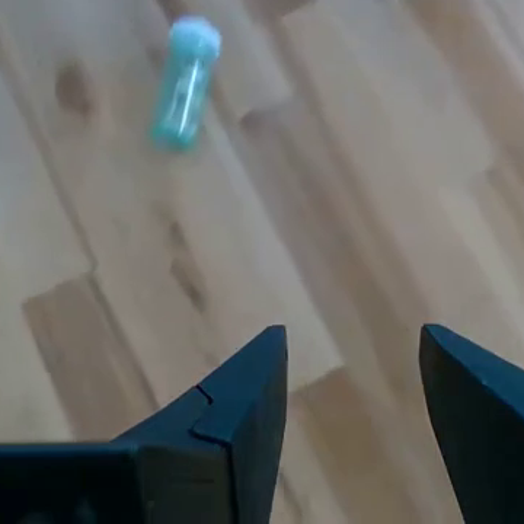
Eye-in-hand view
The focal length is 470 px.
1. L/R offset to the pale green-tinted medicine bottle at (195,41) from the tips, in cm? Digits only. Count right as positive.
-7
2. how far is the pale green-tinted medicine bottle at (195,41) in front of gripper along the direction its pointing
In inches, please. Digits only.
7
